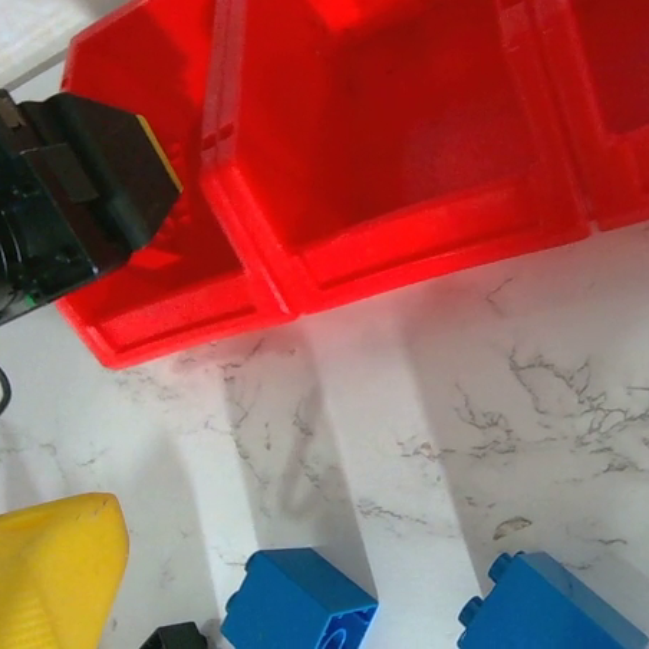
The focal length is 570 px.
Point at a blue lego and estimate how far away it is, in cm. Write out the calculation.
Pixel: (296, 602)
Endpoints: (231, 598), (372, 598)
Apparent span = 372 − 231 = 141 px
True span ≈ 5.1 cm
Distance from the camera = focal length × true span ÷ apparent span = 570 × 5.1 ÷ 141 = 20.6 cm
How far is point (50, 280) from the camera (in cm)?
19.0
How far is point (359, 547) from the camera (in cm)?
22.0
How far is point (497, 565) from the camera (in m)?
0.17
